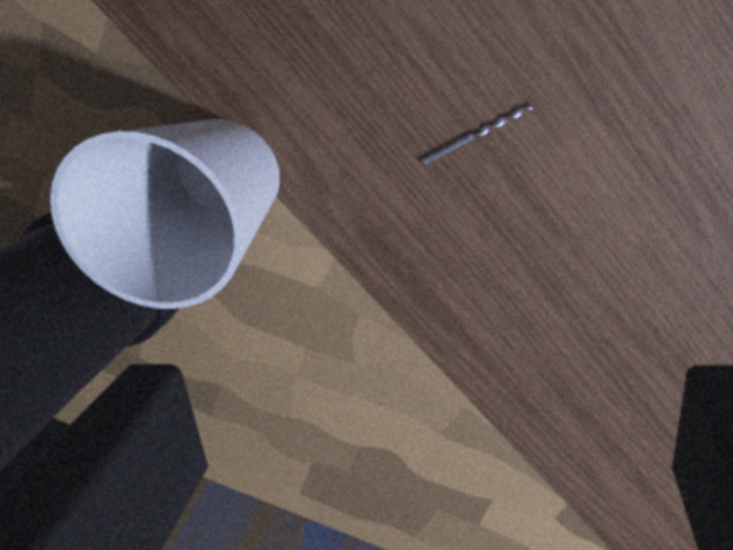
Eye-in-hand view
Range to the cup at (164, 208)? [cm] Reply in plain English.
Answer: About 36.2 cm.
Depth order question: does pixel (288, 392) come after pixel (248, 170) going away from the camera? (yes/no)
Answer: yes
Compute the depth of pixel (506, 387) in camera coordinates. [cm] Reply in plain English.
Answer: I'd estimate 39.5 cm.
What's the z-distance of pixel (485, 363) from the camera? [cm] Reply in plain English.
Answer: Estimated at 39.1 cm.
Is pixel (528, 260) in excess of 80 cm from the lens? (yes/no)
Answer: no
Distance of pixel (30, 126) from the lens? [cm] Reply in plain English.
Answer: Depth: 38.7 cm.
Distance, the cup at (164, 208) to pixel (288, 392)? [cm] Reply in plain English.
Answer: About 14.5 cm apart.
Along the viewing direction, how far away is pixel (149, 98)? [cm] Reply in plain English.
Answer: It's 36.3 cm away.
